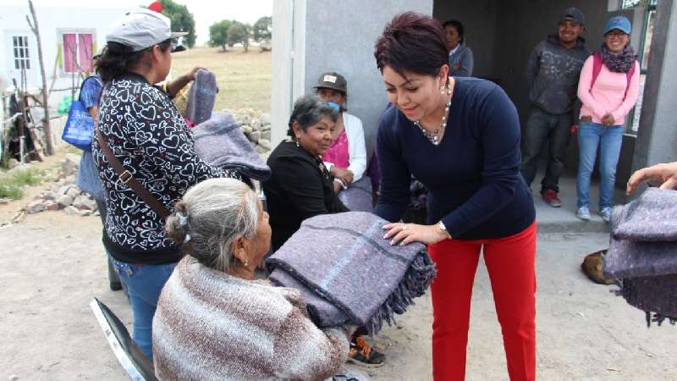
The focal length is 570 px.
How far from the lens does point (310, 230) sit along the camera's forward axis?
7.11ft

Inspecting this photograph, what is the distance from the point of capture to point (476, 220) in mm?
2352

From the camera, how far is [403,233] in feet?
7.21

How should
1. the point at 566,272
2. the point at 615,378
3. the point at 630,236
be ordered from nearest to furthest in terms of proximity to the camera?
the point at 630,236 < the point at 615,378 < the point at 566,272

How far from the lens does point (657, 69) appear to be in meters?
5.73

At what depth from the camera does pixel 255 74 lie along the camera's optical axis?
32656 millimetres

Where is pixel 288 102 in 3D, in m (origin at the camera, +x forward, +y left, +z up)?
(5.38, 0.48, 0.83)

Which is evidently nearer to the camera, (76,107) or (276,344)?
(276,344)

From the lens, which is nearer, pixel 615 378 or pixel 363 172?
pixel 615 378

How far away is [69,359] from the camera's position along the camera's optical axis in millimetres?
3736

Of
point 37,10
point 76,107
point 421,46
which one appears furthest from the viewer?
point 37,10

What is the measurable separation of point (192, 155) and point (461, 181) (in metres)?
1.14

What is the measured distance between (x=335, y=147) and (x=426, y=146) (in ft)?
7.30

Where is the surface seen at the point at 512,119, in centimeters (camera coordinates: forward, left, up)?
(229, -70, 28)

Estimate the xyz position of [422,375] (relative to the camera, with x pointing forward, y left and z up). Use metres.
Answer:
(3.51, -0.52, -1.14)

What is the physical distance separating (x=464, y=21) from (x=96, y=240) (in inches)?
277

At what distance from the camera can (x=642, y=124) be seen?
19.5ft

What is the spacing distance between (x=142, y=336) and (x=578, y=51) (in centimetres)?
548

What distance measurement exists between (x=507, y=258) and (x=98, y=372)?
2640mm

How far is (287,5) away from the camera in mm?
5375

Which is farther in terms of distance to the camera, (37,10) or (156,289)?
(37,10)

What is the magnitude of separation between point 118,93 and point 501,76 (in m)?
8.75

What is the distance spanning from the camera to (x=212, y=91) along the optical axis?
3.26 m
